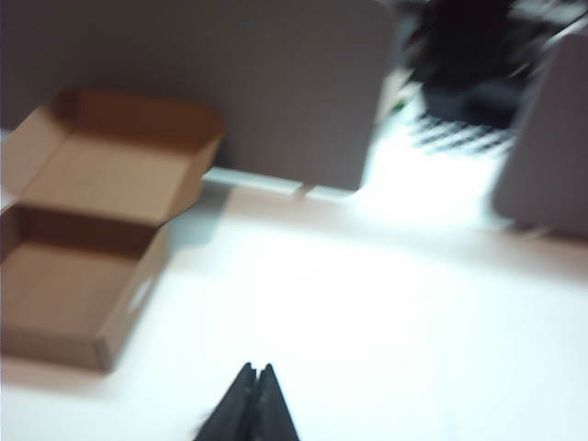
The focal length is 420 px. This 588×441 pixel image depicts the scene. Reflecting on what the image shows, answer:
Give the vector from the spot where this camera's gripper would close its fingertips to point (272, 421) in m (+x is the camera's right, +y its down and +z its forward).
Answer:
(0.004, 0.001, -0.017)

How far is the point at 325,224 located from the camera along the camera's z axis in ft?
2.241

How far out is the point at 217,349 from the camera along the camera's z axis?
1.551ft

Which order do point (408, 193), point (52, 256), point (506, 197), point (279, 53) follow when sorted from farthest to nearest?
point (408, 193) → point (506, 197) → point (279, 53) → point (52, 256)

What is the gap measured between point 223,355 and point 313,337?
0.352 feet

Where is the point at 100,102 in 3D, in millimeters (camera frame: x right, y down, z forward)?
(-315, -185, 665)

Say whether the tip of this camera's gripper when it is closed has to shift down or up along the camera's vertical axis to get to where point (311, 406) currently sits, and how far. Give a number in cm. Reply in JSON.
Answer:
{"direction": "down", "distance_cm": 15.6}

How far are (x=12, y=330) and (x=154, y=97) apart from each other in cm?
39.8

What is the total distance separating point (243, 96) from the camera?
0.651 m

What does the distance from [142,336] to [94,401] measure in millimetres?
83

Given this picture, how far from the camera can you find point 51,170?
1.961 feet

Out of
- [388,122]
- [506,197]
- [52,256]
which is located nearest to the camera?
[52,256]

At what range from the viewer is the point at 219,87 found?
647 millimetres

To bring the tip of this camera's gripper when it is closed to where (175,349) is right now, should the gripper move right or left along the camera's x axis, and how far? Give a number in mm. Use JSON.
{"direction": "left", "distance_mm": 128}

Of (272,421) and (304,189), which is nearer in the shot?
(272,421)

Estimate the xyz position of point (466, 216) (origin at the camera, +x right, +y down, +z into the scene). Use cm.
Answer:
(29.9, -0.5, 75.1)

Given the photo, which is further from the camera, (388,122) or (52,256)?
(388,122)

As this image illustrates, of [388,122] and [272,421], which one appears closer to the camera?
[272,421]

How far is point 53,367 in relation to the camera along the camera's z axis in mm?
433

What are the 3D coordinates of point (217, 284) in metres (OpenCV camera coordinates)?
(-0.108, 0.086, 0.551)

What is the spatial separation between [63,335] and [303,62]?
45.8cm

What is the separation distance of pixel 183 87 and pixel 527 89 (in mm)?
974

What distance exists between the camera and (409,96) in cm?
118.8

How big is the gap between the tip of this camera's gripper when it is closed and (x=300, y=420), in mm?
362

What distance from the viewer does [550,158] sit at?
0.637m

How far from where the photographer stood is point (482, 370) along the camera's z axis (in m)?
0.491

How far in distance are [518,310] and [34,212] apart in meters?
0.666
